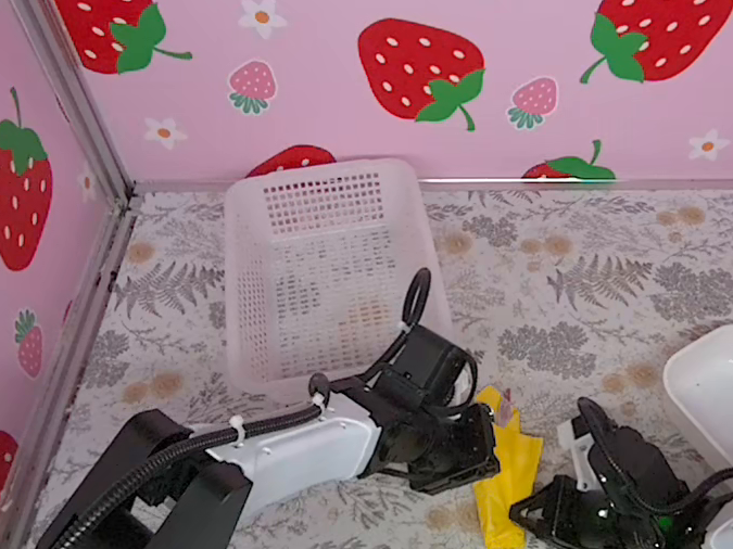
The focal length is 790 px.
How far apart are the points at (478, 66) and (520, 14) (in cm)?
10.0
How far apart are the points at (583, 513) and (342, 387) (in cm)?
29.7
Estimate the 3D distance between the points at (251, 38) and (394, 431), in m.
0.640
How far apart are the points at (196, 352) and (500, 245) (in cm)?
45.1
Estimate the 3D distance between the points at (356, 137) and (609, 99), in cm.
38.5
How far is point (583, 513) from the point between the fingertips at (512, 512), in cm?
11.9
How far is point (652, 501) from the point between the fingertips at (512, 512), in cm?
22.4
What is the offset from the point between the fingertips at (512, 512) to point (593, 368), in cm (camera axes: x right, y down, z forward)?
11.5, -14.7, 13.0
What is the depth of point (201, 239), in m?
1.179
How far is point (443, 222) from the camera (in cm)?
120.3
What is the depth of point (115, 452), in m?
0.500
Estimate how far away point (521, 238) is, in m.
1.178
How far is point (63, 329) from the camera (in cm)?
112.3
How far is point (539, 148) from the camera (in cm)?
122.4
